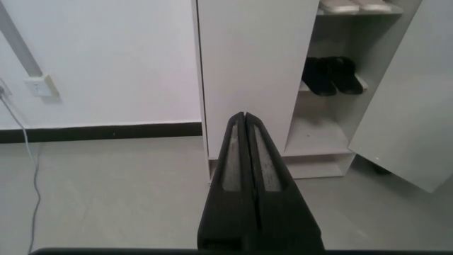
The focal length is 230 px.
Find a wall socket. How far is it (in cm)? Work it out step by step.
Position in the image: (42, 86)
Edge pixels: (39, 76), (43, 96)
Size in the image = sqrt((43 - 39)^2 + (96 - 76)^2) = 20 px
Physical size: about 7.5 cm
Distance = focal length * physical size / size in the image = 230 * 7.5 / 20 = 86.2 cm
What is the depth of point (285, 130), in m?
0.705
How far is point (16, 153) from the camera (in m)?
0.981
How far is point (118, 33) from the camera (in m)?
0.753
